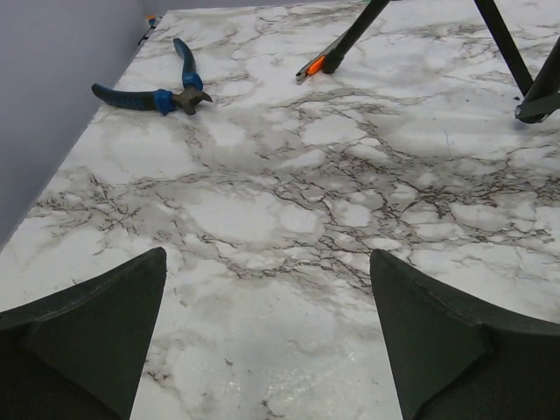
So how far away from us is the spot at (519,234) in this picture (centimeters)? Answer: 24.3 centimeters
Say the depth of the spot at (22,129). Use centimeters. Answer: 34.0 centimeters
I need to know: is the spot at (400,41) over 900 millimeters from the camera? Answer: nope
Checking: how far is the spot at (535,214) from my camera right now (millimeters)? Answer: 250 millimeters
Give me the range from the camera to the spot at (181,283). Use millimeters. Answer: 253 millimeters
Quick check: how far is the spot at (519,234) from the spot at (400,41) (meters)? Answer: 0.264 meters
